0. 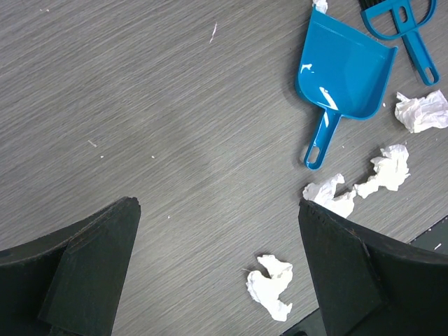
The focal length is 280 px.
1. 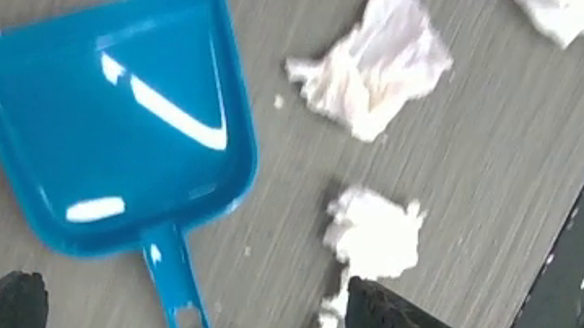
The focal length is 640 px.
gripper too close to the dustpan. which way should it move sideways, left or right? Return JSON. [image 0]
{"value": "left"}
